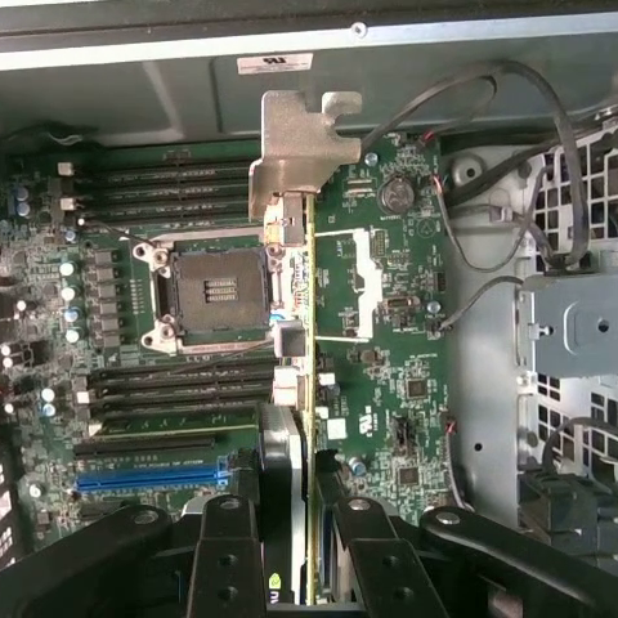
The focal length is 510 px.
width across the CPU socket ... 6 cm
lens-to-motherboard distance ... 32 cm
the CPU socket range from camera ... 32 cm
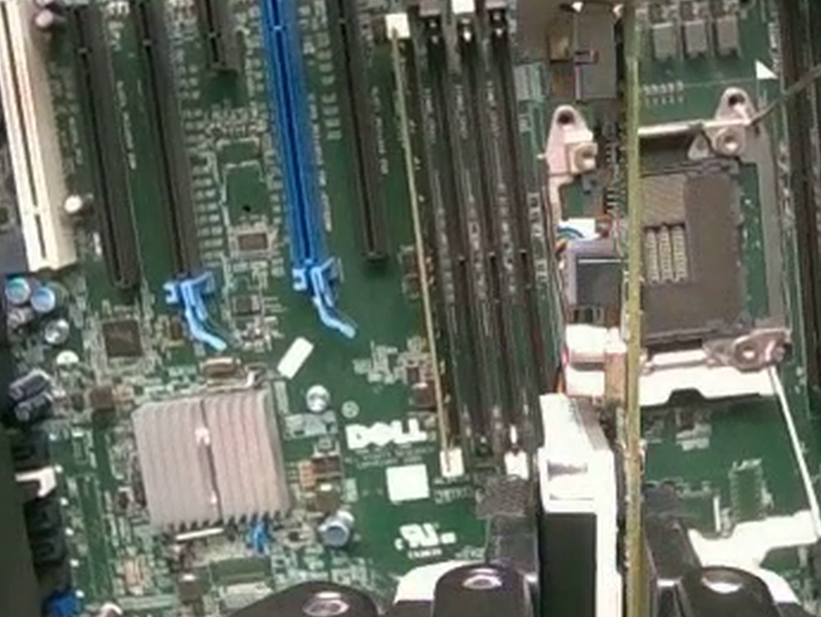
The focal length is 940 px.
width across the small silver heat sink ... 5 cm
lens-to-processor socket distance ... 31 cm
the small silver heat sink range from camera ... 30 cm
